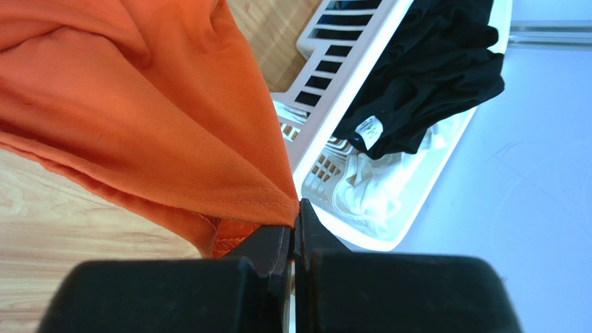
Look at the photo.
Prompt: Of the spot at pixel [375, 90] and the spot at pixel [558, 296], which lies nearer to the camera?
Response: The spot at pixel [375, 90]

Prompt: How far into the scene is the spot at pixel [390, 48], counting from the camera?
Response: 28.7 cm

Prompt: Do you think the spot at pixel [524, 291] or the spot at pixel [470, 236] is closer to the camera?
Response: The spot at pixel [524, 291]

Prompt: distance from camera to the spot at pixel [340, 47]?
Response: 31.2 cm

